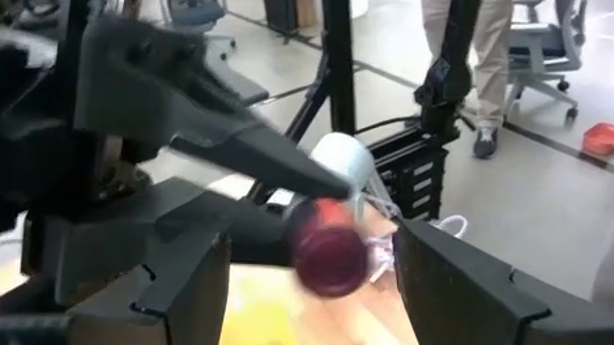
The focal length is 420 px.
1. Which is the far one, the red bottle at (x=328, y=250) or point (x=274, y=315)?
point (x=274, y=315)
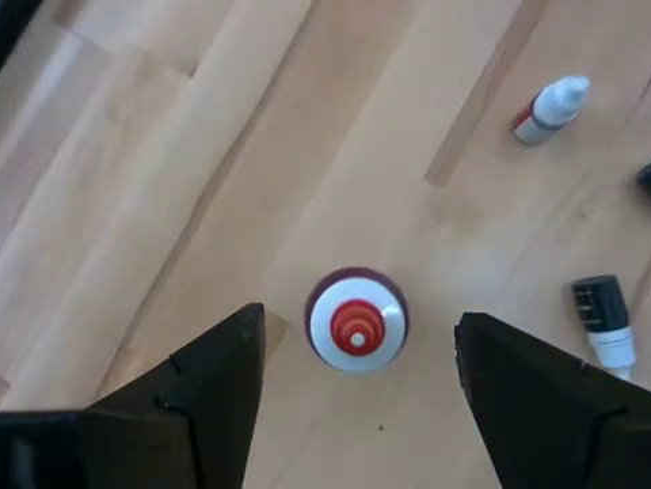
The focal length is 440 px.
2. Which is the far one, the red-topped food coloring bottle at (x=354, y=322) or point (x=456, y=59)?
point (x=456, y=59)
